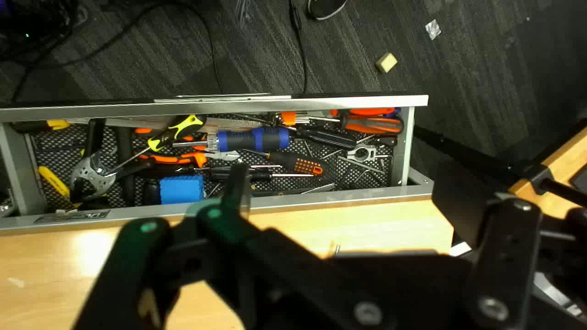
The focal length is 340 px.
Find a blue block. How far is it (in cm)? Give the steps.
Position in the image: (182, 189)
Opposite edges: (160, 191), (203, 188)
Span in pixels = sqrt((203 - 160)**2 + (191 - 188)**2) = 43 px
True span ~ 7.1 cm
Depth = focal length * true span / span in pixels = 340 * 7.1 / 43 = 56.1 cm
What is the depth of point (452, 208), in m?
0.146
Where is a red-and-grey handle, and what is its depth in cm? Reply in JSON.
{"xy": [374, 124], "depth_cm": 60.1}
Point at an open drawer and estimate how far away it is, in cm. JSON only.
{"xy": [124, 108], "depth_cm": 50.8}
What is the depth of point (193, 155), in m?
0.577
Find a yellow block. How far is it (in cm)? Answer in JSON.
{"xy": [386, 63], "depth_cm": 157.3}
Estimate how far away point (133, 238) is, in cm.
9.9
